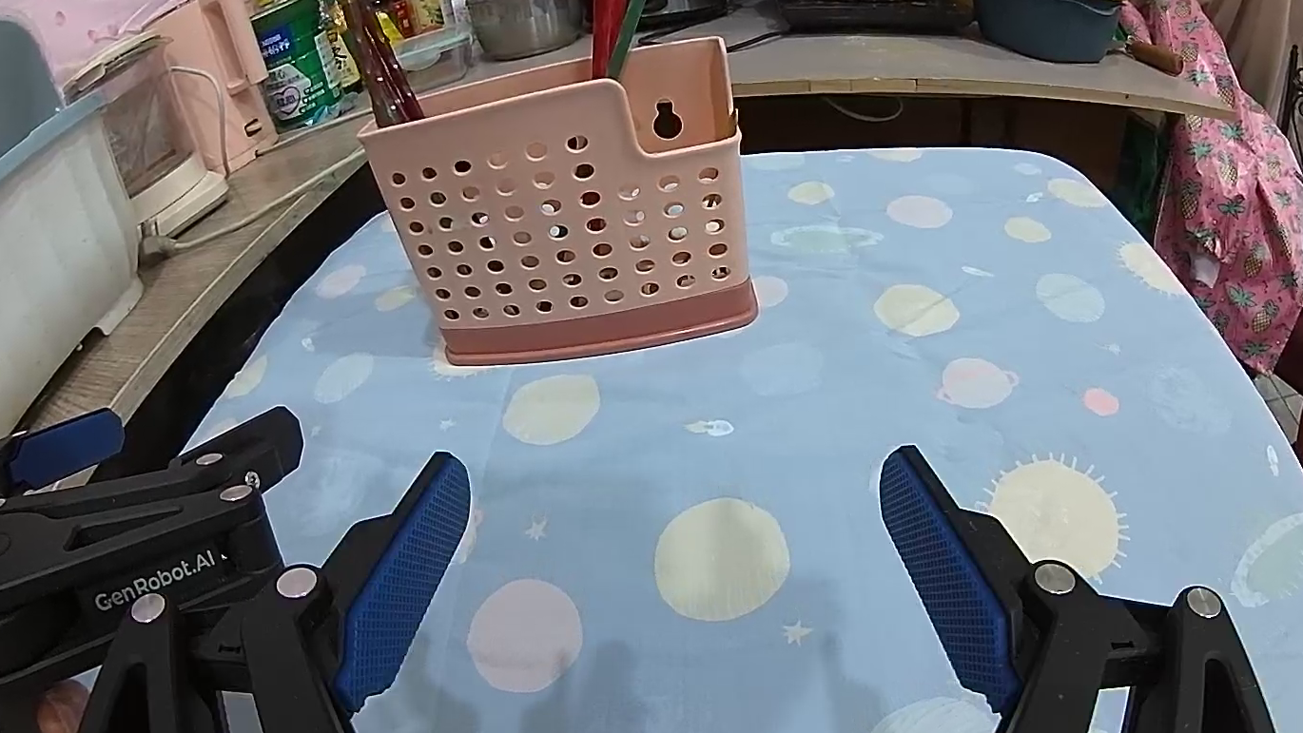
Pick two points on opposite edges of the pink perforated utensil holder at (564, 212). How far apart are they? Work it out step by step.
Actual size ≈ 16.0 cm
Edges: (537, 67), (589, 354)
Apparent size = √((589 - 537)² + (354 - 67)²) = 292 px
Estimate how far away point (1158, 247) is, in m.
0.690
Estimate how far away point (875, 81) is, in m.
0.566
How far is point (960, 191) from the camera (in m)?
0.412
